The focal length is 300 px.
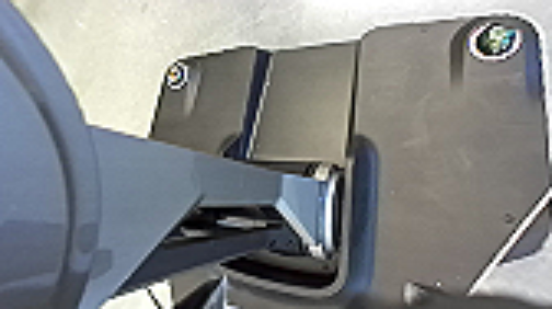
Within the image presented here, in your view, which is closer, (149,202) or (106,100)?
(149,202)

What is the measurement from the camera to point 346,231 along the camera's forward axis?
0.368 metres

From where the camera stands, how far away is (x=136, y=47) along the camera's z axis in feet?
3.562

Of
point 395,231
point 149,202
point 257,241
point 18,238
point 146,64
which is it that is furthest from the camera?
point 146,64

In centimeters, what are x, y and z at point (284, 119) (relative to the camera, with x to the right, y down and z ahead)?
(1.6, -6.2, 53.0)

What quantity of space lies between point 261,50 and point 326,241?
391 millimetres

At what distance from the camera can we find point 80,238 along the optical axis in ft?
0.333

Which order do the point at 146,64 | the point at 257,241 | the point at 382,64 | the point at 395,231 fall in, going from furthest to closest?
the point at 146,64 → the point at 382,64 → the point at 395,231 → the point at 257,241

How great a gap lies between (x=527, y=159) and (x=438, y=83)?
138mm

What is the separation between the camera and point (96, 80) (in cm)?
116.4

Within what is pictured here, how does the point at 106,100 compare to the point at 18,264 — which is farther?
the point at 106,100

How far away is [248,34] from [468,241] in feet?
2.558

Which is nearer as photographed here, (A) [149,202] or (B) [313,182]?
(A) [149,202]

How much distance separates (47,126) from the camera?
91 mm

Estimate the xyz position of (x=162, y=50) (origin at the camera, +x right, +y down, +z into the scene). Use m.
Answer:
(-0.391, -0.362, 1.030)

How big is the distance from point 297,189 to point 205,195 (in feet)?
0.467

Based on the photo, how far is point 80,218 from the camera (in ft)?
0.328

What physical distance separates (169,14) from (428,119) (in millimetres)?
970

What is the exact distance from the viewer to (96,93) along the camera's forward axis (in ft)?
3.782

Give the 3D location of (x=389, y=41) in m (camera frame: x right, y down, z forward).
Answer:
(0.173, -0.173, 0.449)

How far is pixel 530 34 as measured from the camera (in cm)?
37.3

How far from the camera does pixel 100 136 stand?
0.399 ft

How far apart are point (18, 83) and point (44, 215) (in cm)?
3.9
